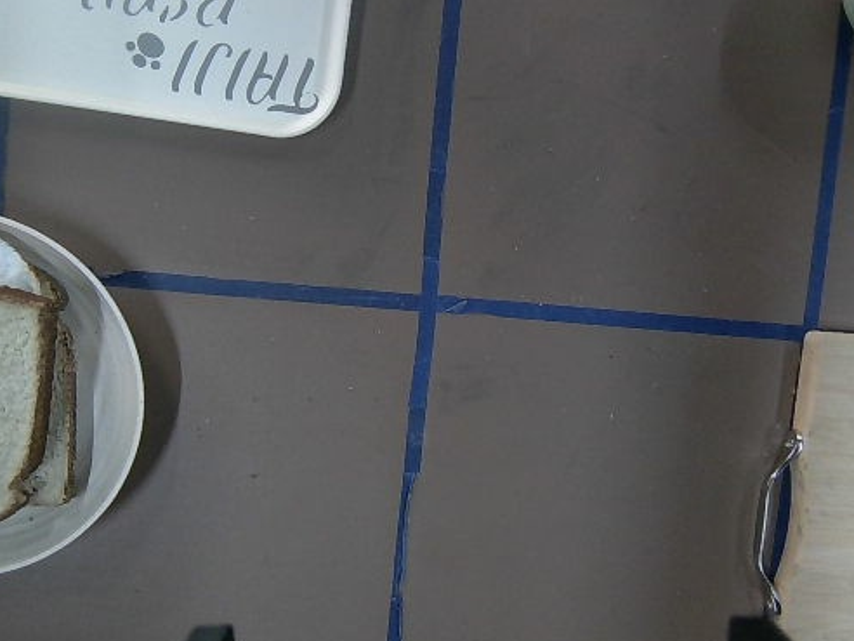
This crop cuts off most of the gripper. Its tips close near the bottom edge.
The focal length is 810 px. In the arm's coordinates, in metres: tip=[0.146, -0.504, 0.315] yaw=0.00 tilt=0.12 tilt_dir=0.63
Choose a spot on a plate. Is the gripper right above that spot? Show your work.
Plate: pixel (118, 400)
Spot straight below the gripper: (388, 424)
Offset right in the image ≈ -0.150 m
Offset up in the image ≈ 0.021 m
Image right, in the arm's axes = (cos(yaw), sin(yaw)) = (cos(0.00), sin(0.00)) = (1.000, 0.000)
Image up, in the arm's axes = (-sin(yaw), cos(yaw)) = (0.000, 1.000)
Move = offset right × image right + offset up × image up = -0.150 × (1.000, 0.000) + 0.021 × (0.000, 1.000) = (-0.150, 0.021) m
Goal = tip + move = (0.146, -0.504) + (-0.150, 0.021) = (-0.004, -0.483) m
Distance to move = √((-0.150)² + 0.021²) = 0.151 m
Lined up (within 0.02 m)? 0.151 ≥ 0.02, so no
